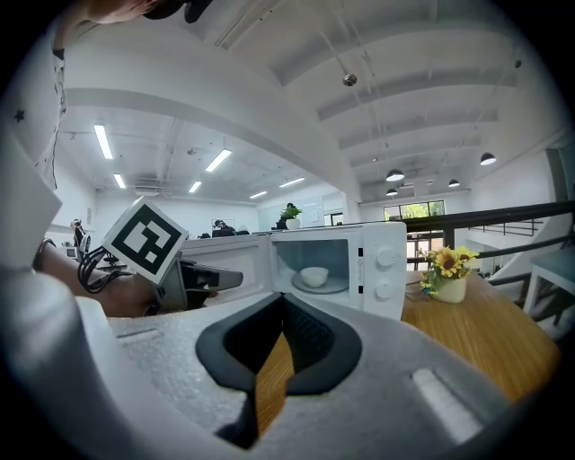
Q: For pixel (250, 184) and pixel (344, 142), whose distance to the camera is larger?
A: Pixel (250, 184) sits farther back.
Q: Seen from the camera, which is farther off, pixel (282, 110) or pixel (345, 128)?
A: That's pixel (345, 128).
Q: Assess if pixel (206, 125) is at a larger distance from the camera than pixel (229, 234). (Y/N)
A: N
